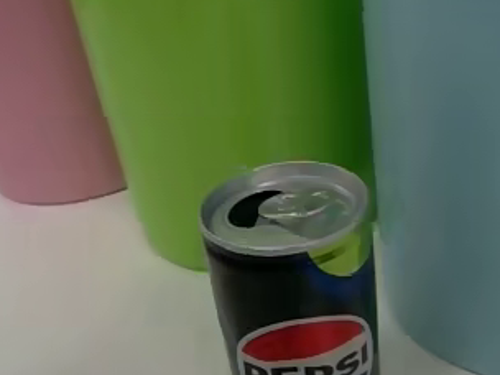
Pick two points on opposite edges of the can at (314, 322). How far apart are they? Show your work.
Actual span ≈ 4.8 cm
Endpoints: (223, 329), (376, 318)
Apparent span = √((376 - 223)² + (329 - 318)²) = 153 px
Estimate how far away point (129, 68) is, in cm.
30.1
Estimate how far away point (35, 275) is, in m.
0.374
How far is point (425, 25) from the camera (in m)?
0.203
